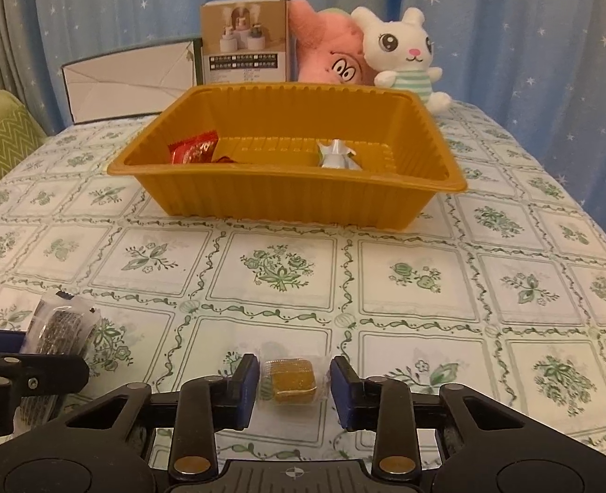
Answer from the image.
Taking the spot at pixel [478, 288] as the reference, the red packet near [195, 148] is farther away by 0.046 m.
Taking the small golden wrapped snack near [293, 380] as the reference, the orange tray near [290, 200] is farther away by 0.120 m.
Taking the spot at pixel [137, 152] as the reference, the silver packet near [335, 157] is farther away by 0.050 m.
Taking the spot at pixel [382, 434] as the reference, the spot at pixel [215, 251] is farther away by 0.193 m.
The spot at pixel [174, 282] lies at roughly 0.234 m from the camera.
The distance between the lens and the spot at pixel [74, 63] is 0.459 m.
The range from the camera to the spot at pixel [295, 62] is 0.509 m.
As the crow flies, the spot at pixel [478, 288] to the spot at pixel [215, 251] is 0.197 m.
